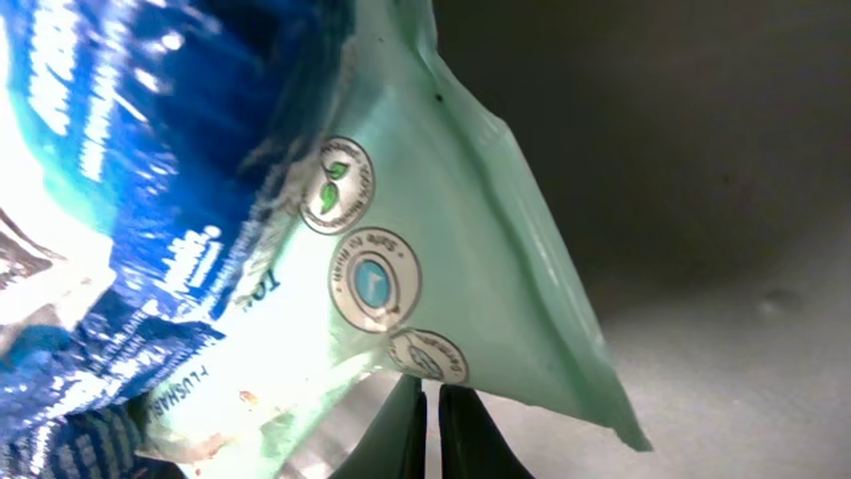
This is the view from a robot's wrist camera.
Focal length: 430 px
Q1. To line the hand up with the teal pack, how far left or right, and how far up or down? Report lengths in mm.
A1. Left by 0 mm and up by 40 mm

